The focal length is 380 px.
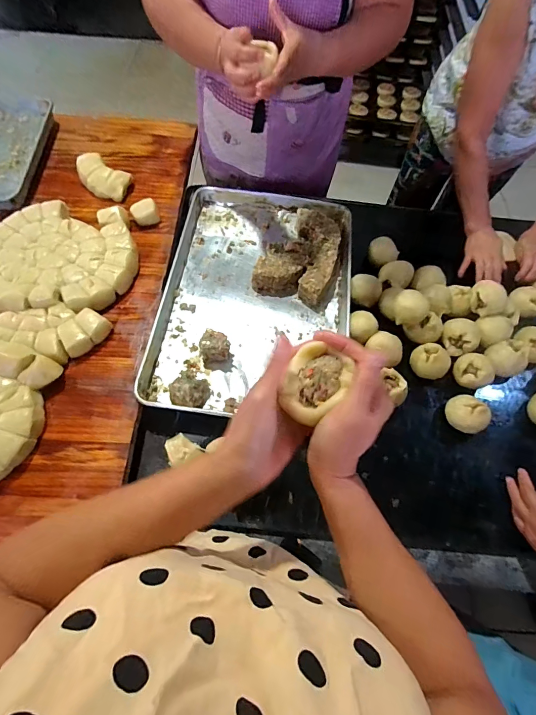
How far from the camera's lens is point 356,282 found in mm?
858

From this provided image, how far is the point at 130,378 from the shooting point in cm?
73.9

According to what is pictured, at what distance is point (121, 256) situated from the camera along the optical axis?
0.818 m

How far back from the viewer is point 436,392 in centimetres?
77.6

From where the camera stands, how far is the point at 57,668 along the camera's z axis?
197mm

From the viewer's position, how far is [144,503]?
12.38 inches

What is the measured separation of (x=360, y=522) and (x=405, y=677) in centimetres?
10.4

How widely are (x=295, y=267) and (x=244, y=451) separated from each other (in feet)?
2.031

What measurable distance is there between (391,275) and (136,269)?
1.916 ft

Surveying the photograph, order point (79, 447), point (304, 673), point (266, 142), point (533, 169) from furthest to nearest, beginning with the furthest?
point (533, 169) > point (266, 142) > point (79, 447) > point (304, 673)

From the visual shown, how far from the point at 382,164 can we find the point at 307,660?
2.422 meters

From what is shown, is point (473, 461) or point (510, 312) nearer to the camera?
point (473, 461)

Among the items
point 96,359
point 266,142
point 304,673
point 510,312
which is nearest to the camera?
point 304,673

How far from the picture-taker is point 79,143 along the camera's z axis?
1.040 m

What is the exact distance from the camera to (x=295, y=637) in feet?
0.786

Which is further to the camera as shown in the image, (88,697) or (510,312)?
(510,312)

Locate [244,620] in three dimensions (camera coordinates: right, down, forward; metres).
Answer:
(-0.016, 0.176, 0.253)

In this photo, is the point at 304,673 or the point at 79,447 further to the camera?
the point at 79,447

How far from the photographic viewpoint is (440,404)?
0.768 m

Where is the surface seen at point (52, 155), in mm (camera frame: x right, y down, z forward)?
(-579, -541, 1013)

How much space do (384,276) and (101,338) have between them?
2.100 feet

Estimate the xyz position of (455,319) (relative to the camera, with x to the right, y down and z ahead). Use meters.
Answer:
(0.407, -0.083, 0.816)

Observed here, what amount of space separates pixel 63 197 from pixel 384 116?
1778 mm
